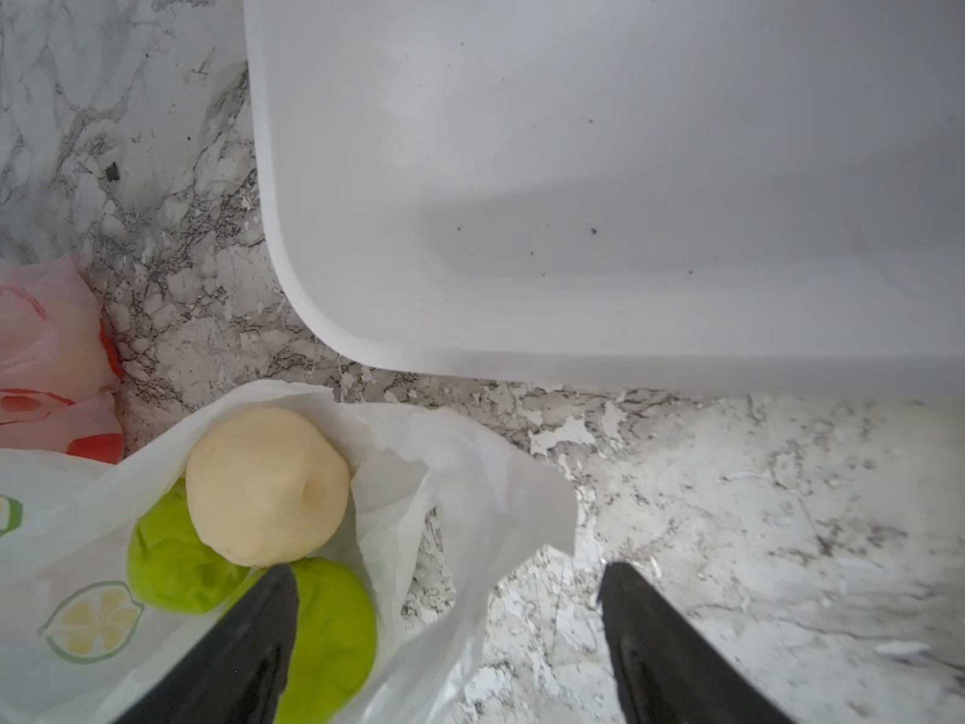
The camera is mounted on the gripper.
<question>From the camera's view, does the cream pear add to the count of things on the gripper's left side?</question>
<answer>yes</answer>
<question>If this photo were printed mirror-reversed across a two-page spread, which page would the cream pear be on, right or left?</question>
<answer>right</answer>
